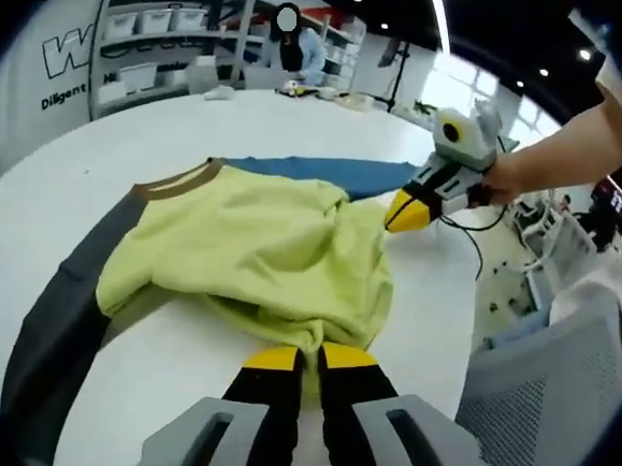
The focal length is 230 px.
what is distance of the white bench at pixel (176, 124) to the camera 46.5 centimeters
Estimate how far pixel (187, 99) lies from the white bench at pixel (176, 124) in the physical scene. 47.1 centimeters
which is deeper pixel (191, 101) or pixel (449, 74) Pixel (449, 74)
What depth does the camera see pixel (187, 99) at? 76.6 centimeters
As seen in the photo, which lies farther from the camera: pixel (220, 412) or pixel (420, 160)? Pixel (420, 160)
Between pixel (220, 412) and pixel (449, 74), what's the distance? 635.2 centimeters
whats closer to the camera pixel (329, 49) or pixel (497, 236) Pixel (497, 236)
